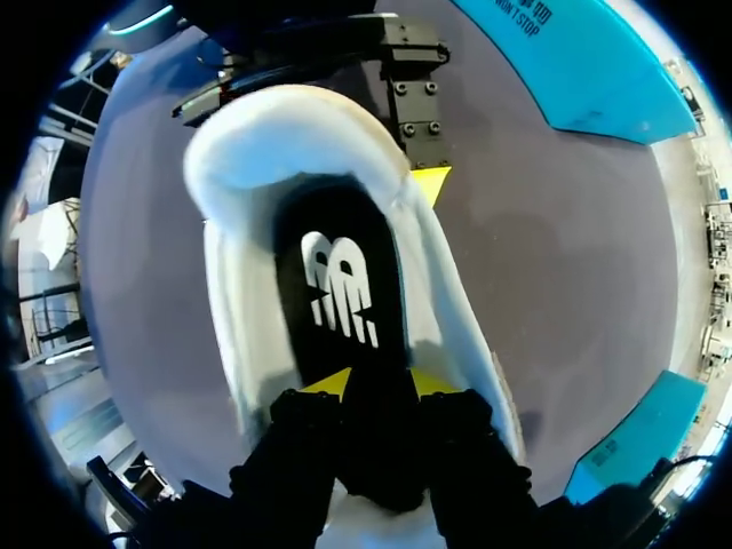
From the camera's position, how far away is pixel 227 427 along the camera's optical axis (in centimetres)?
15.5

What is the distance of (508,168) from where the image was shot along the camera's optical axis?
148mm

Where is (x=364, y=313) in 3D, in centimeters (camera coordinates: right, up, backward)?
(-0.8, -1.5, -11.1)

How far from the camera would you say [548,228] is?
152 millimetres

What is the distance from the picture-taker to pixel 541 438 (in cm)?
16.8

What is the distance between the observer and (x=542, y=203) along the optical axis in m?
0.151

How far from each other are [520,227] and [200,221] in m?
0.241

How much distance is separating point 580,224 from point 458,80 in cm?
16.2

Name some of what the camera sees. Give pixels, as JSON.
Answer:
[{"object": "white logo", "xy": [337, 285]}]

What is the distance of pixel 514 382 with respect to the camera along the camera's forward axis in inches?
6.30

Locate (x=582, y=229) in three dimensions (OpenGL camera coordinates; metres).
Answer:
(0.176, 0.046, -0.153)

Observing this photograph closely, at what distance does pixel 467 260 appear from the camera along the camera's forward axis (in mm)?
152

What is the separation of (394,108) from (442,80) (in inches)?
4.37

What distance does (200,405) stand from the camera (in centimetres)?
15.3

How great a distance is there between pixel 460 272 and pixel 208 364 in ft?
0.675

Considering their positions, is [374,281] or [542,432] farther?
[542,432]

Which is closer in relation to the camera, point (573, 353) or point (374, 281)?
point (374, 281)

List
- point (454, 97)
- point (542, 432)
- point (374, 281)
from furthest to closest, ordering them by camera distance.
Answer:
point (542, 432)
point (454, 97)
point (374, 281)
